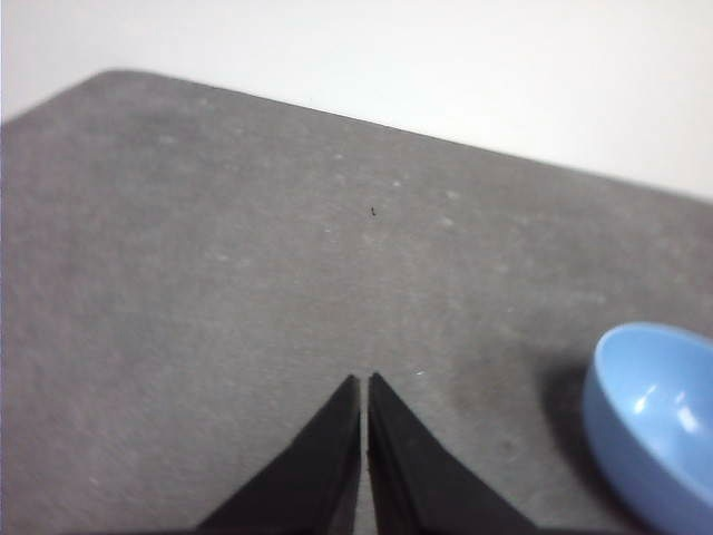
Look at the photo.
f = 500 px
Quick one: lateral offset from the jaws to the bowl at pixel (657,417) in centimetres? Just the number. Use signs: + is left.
-17.5
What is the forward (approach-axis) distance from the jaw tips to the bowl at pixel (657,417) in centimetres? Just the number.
15.0
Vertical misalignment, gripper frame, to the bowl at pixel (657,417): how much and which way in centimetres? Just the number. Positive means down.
12.0
